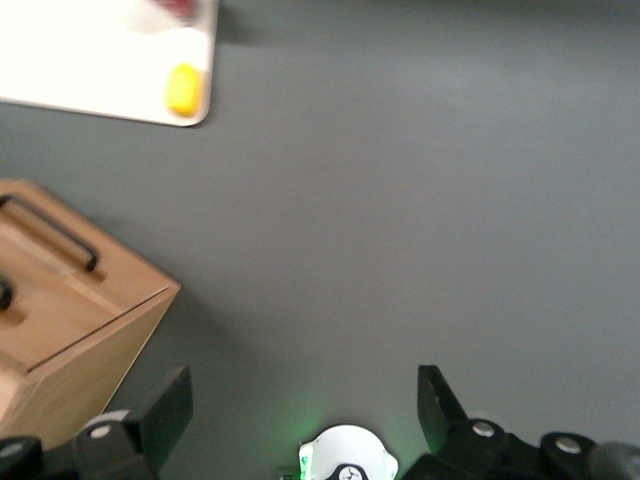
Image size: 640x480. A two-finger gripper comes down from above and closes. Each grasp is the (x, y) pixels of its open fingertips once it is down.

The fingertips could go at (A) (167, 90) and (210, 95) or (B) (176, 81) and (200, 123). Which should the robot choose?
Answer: A

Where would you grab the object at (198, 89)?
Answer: [[168, 71], [214, 93]]

